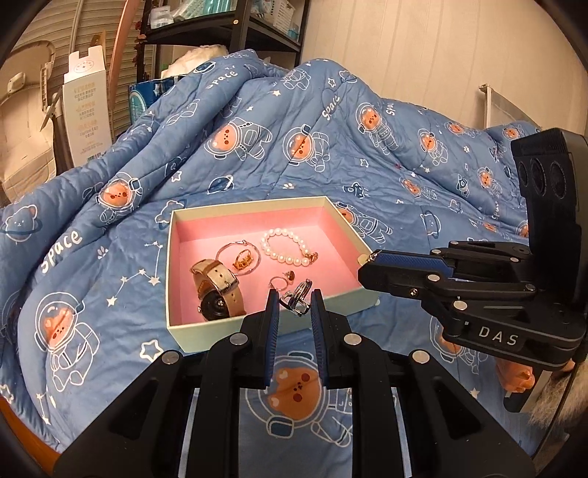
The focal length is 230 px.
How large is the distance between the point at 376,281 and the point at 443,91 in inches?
57.79

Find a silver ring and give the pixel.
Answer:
[296, 302]

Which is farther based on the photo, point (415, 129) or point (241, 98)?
point (415, 129)

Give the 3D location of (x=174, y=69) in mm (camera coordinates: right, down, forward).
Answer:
(-383, -539, 500)

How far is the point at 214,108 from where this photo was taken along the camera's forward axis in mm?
334

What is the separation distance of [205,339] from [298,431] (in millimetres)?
101

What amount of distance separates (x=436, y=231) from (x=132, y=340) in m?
0.461

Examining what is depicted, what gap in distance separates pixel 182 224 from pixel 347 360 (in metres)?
0.236

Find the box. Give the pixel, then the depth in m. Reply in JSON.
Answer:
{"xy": [208, 334], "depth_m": 0.147}

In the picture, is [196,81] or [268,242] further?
[196,81]

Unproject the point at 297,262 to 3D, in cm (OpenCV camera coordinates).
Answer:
(0.5, 2.8, 25.7)

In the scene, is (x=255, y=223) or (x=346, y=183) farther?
(x=346, y=183)

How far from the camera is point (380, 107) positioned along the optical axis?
45.8 centimetres

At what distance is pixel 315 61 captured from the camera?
39.9cm

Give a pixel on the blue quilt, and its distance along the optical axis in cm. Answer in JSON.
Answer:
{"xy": [110, 257], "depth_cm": 20.4}

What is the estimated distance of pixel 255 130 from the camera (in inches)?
13.47

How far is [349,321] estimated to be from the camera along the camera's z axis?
20.7cm

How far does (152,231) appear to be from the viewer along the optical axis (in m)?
0.255

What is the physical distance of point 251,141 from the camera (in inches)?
13.70

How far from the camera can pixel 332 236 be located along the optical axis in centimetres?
29.3
